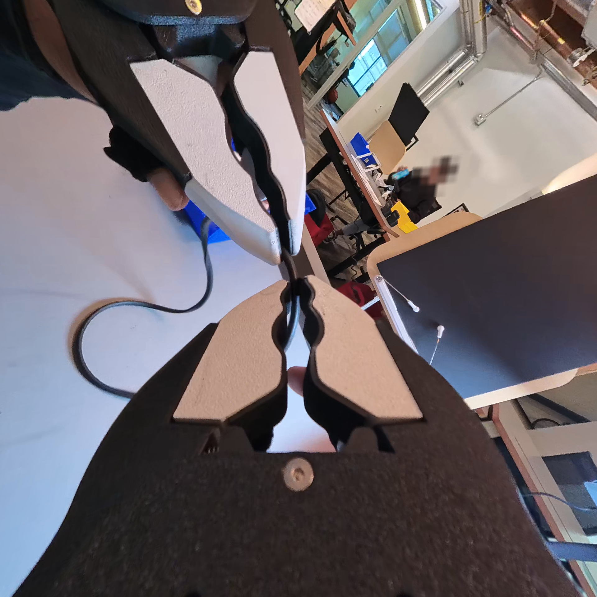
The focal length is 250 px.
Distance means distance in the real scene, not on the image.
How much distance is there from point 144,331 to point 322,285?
0.876 feet

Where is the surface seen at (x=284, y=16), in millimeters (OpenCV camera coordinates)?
(-158, -3235, 2869)

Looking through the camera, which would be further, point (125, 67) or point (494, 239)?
point (494, 239)

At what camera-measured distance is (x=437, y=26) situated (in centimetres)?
371.3

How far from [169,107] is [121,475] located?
120 millimetres

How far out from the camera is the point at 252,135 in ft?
0.395

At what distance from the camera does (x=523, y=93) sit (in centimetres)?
359.2

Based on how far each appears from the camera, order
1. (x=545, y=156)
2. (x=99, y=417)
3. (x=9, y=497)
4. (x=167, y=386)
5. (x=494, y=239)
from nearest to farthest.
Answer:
(x=167, y=386), (x=9, y=497), (x=99, y=417), (x=494, y=239), (x=545, y=156)

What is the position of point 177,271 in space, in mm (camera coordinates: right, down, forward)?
(-177, -39, 366)

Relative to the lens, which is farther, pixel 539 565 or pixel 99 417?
pixel 99 417

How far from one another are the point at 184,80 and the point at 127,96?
2.3 centimetres

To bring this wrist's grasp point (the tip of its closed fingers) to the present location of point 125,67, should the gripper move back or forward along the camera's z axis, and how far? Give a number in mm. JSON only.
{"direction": "back", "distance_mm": 55}

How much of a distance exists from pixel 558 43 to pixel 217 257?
4.597 metres

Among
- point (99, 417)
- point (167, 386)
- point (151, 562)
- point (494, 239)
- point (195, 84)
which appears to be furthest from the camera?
point (494, 239)

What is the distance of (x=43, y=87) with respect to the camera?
151mm

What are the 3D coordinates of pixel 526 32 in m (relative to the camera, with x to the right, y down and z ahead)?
(2.897, -3.370, 3.177)

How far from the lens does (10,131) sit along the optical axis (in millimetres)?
290

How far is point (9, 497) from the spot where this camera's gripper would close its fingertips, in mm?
259

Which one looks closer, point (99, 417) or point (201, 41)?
point (201, 41)

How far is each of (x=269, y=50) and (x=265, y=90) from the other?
0.020 metres

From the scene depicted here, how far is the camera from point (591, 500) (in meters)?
1.639

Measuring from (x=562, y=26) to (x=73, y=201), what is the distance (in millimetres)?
4972

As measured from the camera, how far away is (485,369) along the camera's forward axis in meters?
0.422

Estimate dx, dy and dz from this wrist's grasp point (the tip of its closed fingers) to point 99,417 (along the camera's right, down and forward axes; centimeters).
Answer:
(-18.5, 11.9, 9.0)

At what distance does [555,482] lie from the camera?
5.262 ft

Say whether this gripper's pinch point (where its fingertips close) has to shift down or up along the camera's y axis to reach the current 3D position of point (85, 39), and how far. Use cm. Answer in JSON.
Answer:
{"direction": "up", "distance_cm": 7.7}

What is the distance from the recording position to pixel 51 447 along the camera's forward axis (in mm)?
205
